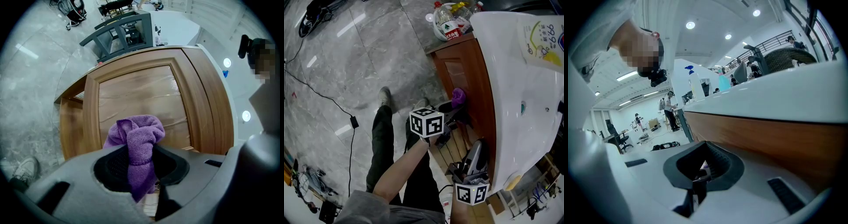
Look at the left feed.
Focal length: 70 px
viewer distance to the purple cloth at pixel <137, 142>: 8 centimetres.
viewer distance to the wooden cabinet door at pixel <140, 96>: 12 centimetres.
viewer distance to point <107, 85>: 14 centimetres.
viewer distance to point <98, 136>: 12 centimetres.
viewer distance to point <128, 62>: 13 centimetres.
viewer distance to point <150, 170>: 7 centimetres.
